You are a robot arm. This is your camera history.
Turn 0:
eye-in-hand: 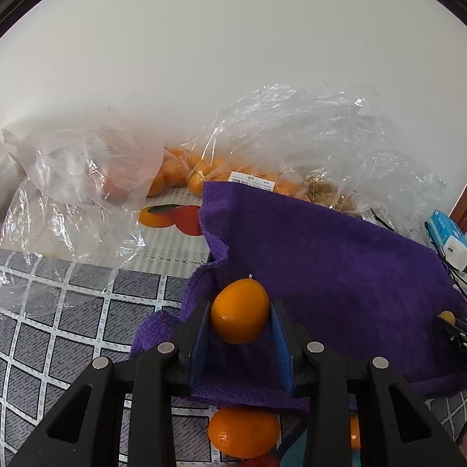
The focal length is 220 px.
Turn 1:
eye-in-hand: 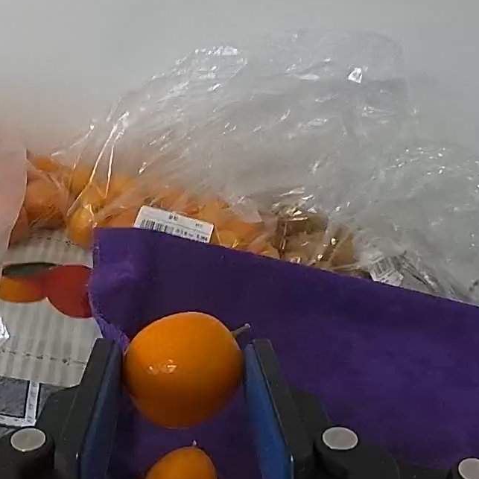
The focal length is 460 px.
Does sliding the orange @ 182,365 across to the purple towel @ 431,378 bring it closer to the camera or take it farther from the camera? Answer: farther
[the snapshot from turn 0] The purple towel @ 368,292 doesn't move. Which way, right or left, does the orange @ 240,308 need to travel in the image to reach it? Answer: right
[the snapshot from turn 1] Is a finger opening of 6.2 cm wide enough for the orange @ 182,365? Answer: yes
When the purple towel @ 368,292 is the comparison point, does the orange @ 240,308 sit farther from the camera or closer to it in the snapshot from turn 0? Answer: closer
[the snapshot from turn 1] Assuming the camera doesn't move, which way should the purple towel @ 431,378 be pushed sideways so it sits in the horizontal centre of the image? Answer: left
